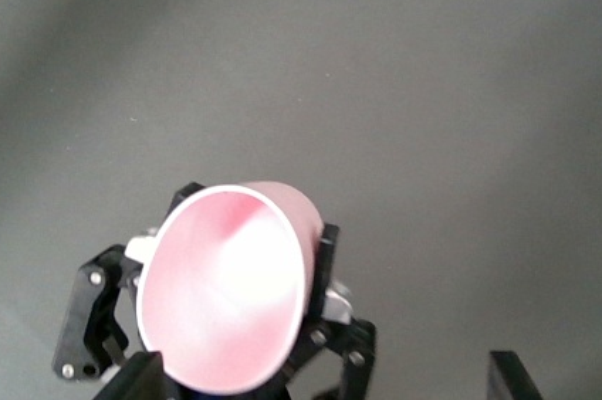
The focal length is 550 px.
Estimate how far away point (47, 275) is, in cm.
75.7
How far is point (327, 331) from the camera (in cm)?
23.5
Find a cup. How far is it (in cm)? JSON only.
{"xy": [223, 290], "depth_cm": 26.2}
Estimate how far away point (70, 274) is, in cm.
74.8
